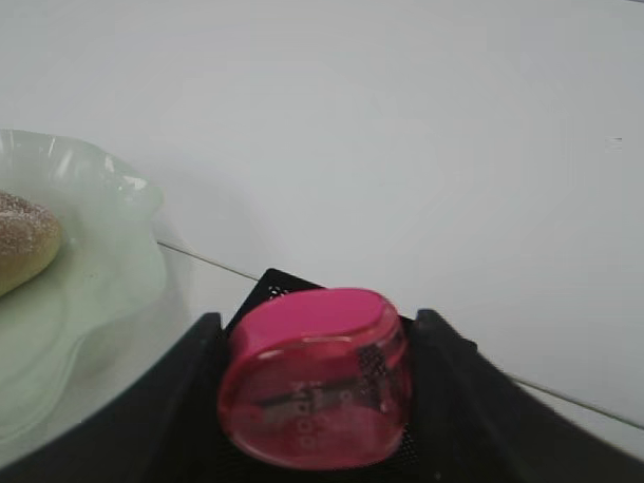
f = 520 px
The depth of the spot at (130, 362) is 28 cm.
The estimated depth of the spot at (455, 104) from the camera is 46 cm.
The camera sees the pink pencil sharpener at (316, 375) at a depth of 10 cm.
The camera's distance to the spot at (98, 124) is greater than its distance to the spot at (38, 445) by 18 cm.
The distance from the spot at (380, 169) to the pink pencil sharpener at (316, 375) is 31 cm.
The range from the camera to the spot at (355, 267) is 33 cm.
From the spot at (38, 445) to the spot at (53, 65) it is 39 cm.
